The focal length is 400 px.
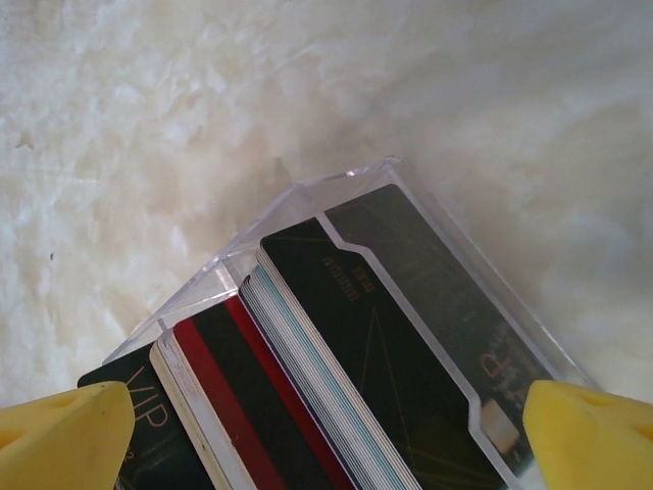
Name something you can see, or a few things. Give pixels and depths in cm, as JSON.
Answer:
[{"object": "tightly packed credit cards", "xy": [388, 338], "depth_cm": 10.5}]

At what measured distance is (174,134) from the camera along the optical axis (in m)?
0.208

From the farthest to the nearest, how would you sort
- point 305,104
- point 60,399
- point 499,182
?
1. point 305,104
2. point 499,182
3. point 60,399

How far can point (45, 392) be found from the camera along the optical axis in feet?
1.014

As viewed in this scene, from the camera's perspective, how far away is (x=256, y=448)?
4.13 inches

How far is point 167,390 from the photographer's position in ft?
0.390

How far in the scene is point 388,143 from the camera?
148mm

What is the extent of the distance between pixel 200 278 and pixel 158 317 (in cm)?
4.0

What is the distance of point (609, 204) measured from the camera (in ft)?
0.375

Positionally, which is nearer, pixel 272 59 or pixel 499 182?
pixel 499 182

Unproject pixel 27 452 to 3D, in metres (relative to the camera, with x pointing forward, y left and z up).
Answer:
(0.063, 0.047, -0.032)

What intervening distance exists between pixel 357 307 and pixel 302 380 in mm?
24

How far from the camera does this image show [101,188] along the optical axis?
0.247m

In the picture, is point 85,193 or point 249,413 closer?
point 249,413

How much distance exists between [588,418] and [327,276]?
65 mm

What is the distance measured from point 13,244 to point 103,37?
7.47 inches

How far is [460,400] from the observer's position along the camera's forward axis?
0.101 metres

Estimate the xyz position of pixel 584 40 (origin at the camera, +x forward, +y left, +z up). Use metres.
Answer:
(0.114, -0.074, 0.060)
